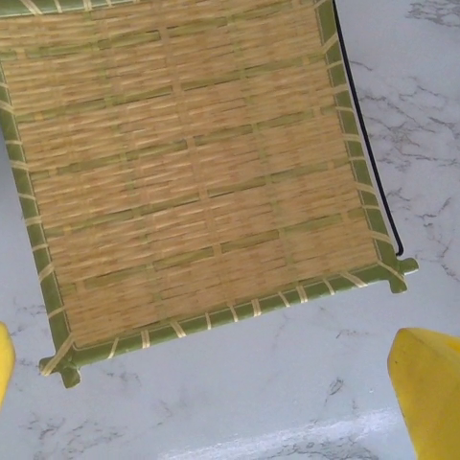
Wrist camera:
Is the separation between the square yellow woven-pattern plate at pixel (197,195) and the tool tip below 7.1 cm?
No.

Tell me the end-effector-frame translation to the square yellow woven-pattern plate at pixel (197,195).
Left 0.4 cm / down 2.4 cm / forward 14.3 cm.

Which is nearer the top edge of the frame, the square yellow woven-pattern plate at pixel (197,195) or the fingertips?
The square yellow woven-pattern plate at pixel (197,195).

